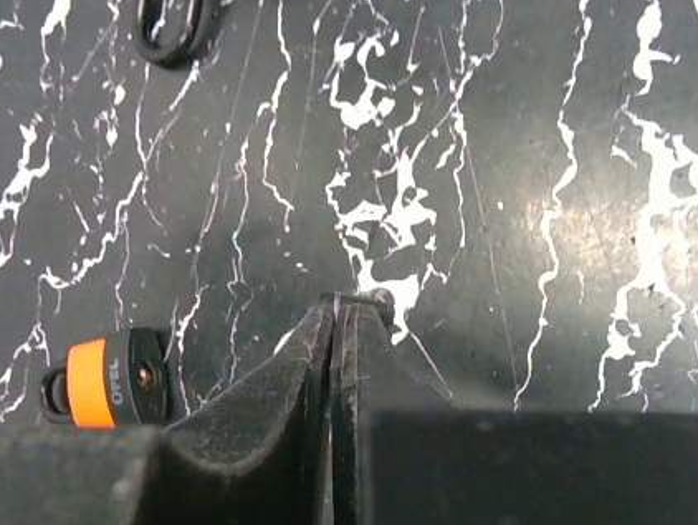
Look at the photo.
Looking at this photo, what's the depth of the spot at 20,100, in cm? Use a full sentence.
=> The z-distance from the camera to the spot at 20,100 is 36.0 cm.
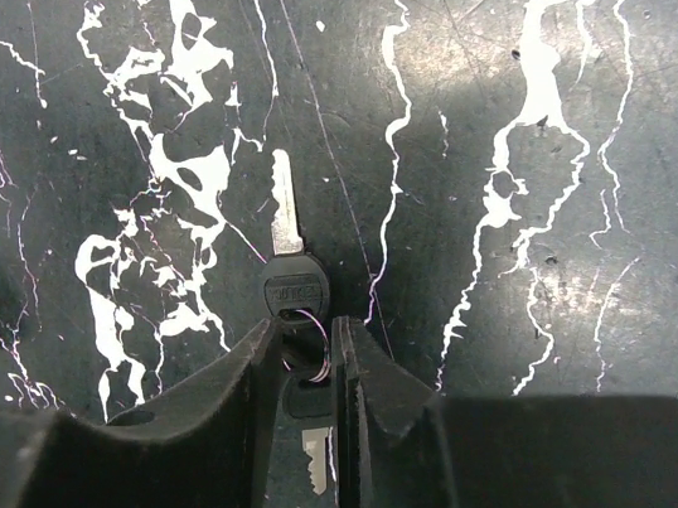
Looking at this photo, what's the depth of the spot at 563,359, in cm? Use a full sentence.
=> The z-distance from the camera to the spot at 563,359 is 14.5 cm.
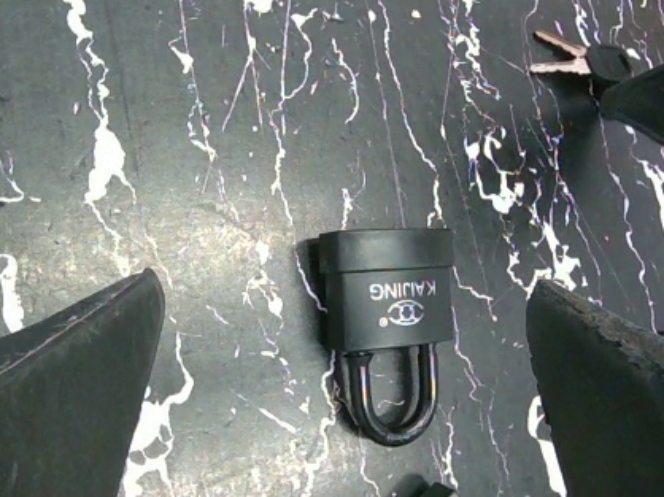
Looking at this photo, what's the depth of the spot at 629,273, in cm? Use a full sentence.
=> The z-distance from the camera to the spot at 629,273 is 35.1 cm.
